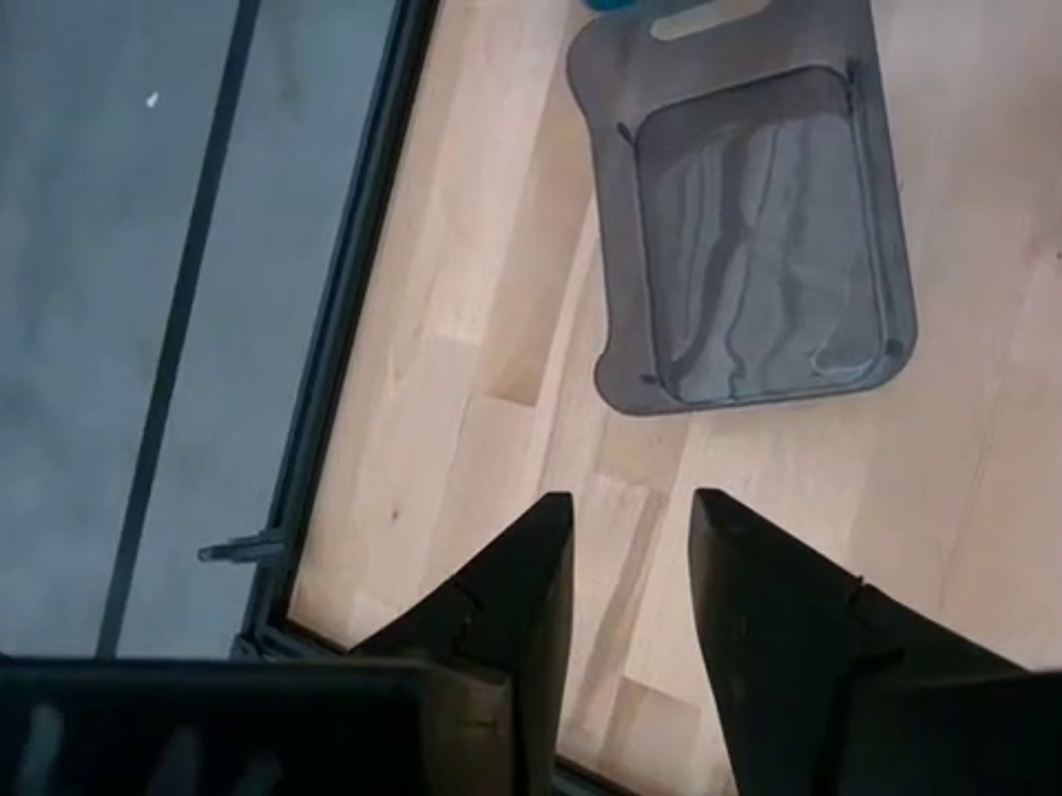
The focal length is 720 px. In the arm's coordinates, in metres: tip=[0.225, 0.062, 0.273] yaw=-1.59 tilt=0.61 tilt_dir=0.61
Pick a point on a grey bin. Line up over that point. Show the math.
Grey bin: pixel (751, 233)
Going straight down, the gripper lands at: (799, 509)
Gap right in the image ≈ -0.018 m
Gap up in the image ≈ 0.151 m
Image right, in the arm's axes = (cos(yaw), sin(yaw)) = (cos(-1.59), sin(-1.59)) = (-0.019, -1.000)
Image up, in the arm's axes = (-sin(yaw), cos(yaw)) = (1.000, -0.019)
Move = gap right * image right + gap up * image up = -0.018 * (-0.019, -1.000) + 0.151 * (1.000, -0.019) = (0.151, 0.015) m
New position = tip + move = (0.225, 0.062) + (0.151, 0.015) = (0.376, 0.077) m
Length of the move = sqrt(0.151^2 + 0.015^2) = 0.152 m
Already lined up (within 0.02 m)? 0.152 >= 0.02, so no
